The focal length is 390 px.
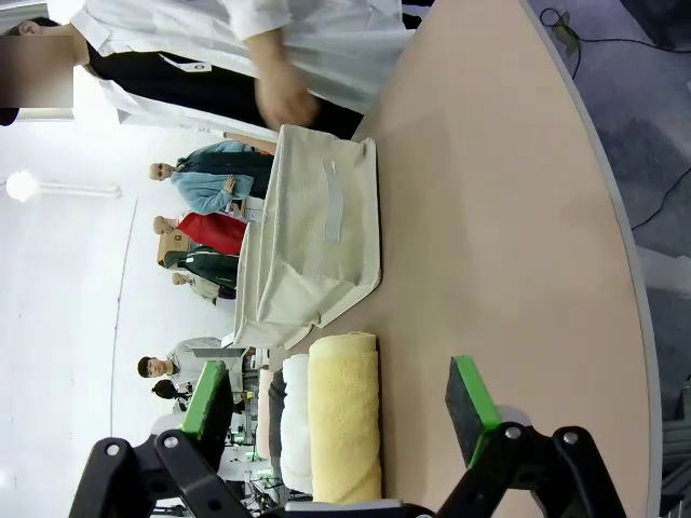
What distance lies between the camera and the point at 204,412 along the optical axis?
0.110 m

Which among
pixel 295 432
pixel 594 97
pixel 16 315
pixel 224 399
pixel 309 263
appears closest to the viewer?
pixel 224 399

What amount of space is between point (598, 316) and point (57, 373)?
499.3 cm

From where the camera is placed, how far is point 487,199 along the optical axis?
289 millimetres

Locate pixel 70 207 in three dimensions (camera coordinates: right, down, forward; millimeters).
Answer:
(-3247, -699, 3750)

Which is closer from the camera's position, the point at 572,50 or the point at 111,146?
the point at 572,50

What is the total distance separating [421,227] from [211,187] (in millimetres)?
2012

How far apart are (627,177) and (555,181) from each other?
952 millimetres

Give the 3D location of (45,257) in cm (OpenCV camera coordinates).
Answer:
(-350.8, -11.3, 359.2)

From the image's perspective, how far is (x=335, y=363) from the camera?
421 millimetres

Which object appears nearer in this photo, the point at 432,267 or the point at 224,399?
the point at 224,399

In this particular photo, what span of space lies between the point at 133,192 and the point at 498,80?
4.658 metres

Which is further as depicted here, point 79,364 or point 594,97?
point 79,364

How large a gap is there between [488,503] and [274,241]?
1.245 feet

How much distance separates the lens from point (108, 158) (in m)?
3.590

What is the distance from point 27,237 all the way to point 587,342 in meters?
5.144

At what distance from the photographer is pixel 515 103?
25.9cm

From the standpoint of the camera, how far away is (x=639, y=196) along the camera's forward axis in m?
0.840

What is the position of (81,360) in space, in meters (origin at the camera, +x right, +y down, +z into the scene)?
(-3.054, 1.085, 3.677)

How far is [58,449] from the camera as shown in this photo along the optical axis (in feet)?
11.022

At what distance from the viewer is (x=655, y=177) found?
0.788m

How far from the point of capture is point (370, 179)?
501mm

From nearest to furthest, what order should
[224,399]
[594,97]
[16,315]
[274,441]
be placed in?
1. [224,399]
2. [274,441]
3. [594,97]
4. [16,315]
